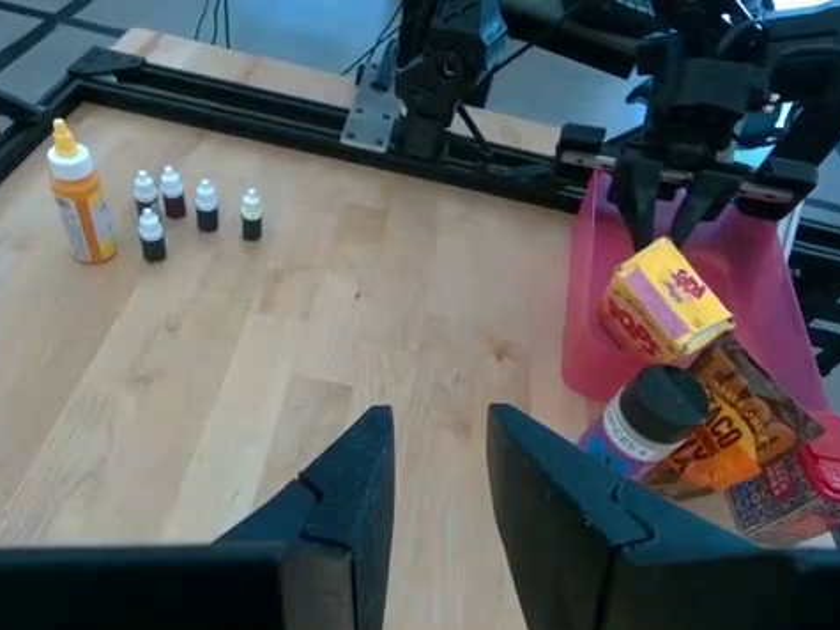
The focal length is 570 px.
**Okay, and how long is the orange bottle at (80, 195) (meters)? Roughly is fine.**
close to 0.11 meters

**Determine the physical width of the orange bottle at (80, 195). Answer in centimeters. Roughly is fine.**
About 3 centimeters.

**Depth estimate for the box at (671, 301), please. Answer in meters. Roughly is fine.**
0.38 meters from the camera.

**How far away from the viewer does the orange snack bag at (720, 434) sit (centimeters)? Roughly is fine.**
Around 37 centimeters.

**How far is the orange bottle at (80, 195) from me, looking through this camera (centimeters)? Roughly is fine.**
Roughly 41 centimeters.

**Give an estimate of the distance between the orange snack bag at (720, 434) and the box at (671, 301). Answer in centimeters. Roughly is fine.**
approx 9 centimeters

